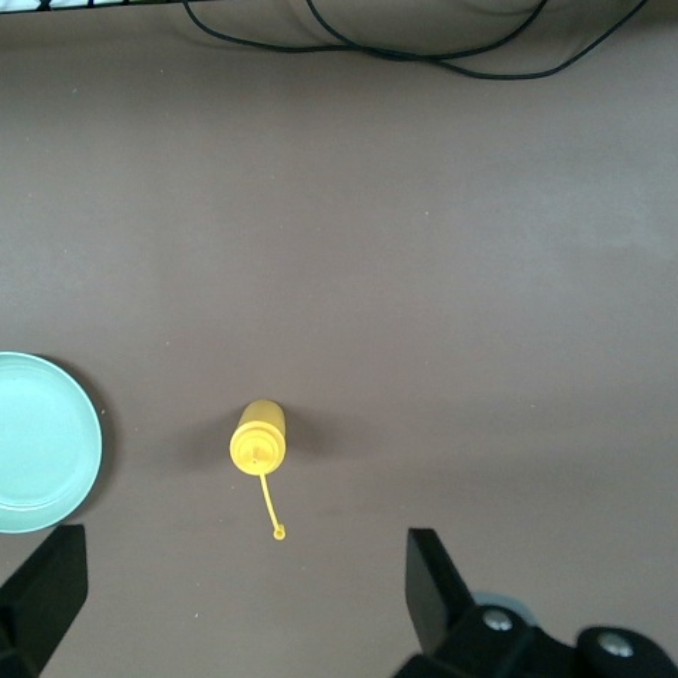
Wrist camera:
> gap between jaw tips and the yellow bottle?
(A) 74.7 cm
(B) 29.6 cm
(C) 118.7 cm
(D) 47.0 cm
(B) 29.6 cm
